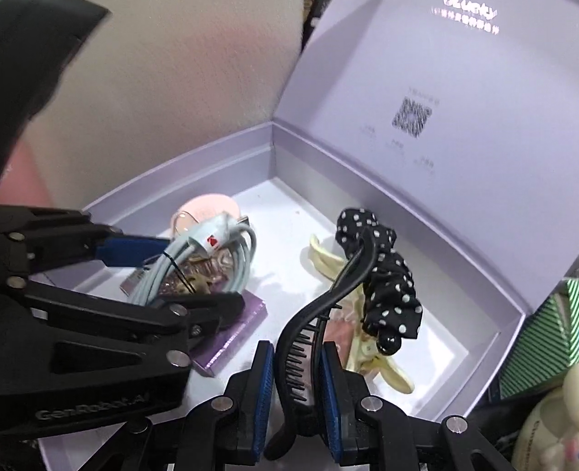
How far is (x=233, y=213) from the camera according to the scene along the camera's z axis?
0.19m

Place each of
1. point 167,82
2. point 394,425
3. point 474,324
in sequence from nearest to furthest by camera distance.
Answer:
point 394,425
point 474,324
point 167,82

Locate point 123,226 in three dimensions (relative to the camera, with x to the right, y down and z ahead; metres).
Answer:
(-0.125, -0.010, 0.187)

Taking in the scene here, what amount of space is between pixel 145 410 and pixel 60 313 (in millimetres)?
40

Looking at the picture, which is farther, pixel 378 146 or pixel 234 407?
pixel 378 146

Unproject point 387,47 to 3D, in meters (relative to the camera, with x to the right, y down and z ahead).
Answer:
(0.058, -0.119, 0.140)

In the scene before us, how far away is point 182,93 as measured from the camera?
181mm

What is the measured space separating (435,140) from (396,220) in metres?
0.05

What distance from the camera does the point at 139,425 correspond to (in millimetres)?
58

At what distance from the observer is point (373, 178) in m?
0.16

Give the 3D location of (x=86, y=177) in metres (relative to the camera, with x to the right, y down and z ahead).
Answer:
(-0.186, -0.060, 0.208)

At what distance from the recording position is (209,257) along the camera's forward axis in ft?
0.43

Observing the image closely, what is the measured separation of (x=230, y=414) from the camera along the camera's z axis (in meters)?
0.07

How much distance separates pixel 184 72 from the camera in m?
0.17

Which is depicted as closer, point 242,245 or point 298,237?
point 242,245

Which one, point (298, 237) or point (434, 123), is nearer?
point (434, 123)

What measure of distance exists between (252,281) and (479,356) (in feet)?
0.47

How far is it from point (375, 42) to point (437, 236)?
0.422ft

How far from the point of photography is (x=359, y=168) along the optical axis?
0.16 meters

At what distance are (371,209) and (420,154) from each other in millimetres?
46

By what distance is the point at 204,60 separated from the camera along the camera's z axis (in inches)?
6.58

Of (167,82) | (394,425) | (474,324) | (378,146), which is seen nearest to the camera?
(394,425)

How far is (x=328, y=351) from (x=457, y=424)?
5.6cm
